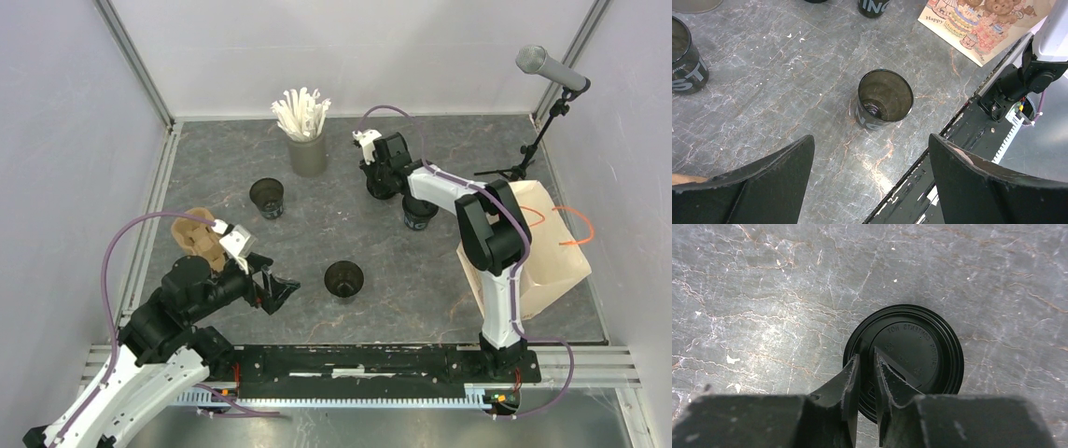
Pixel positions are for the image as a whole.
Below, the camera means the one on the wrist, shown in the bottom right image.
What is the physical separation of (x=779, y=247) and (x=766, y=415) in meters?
0.166

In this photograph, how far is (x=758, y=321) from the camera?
6.64 inches

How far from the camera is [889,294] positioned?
17.2 centimetres

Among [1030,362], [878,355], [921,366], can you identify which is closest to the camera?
[878,355]

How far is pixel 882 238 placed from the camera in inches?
6.53

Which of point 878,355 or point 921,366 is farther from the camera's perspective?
point 921,366

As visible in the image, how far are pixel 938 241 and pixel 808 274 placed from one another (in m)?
0.112

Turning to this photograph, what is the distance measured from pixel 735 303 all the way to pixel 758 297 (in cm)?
2.0

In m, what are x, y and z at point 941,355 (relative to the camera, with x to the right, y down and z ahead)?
(0.060, 0.015, 0.167)

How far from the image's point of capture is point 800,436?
33mm

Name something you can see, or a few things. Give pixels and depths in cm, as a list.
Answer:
- round black lid (915,350): 16.5 cm

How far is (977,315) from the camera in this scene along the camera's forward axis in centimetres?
17.9

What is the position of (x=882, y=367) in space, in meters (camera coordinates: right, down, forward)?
(0.008, 0.017, 0.114)

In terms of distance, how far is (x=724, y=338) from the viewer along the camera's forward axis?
0.169 meters

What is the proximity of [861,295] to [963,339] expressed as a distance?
0.325 ft

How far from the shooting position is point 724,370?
0.172 m

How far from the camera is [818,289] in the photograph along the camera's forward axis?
0.552 feet

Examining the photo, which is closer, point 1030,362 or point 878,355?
point 878,355
